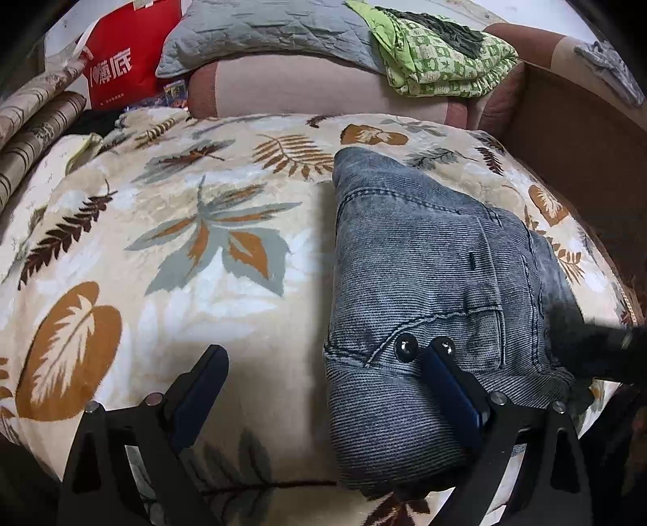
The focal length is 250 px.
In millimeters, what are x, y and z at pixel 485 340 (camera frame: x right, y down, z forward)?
(82, 31, 103)

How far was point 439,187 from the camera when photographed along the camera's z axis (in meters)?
0.17

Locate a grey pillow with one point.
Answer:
[259, 32]

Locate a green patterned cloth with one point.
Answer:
(440,60)

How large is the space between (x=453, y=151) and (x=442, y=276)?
39.0 cm

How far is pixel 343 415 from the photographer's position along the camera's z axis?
8.6 cm

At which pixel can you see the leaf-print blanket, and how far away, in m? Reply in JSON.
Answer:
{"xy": [201, 251], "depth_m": 0.173}

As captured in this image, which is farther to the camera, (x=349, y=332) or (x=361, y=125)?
(x=361, y=125)

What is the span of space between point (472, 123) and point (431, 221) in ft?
2.33

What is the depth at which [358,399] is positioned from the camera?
88 mm

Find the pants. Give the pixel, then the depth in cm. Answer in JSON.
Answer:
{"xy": [425, 275], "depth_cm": 11.7}

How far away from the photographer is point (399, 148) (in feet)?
1.13

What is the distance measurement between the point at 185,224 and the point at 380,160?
174mm

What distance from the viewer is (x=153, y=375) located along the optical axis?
0.354ft

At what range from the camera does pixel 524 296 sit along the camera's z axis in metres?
0.12

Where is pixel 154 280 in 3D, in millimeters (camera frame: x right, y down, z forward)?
(-121, 1, 150)

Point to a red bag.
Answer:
(125, 60)

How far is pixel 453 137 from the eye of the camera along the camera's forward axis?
1.438ft

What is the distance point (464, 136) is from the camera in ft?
1.54

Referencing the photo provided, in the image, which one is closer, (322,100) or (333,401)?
(333,401)

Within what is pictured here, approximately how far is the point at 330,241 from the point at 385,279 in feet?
0.28

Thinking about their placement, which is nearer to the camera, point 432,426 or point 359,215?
point 432,426
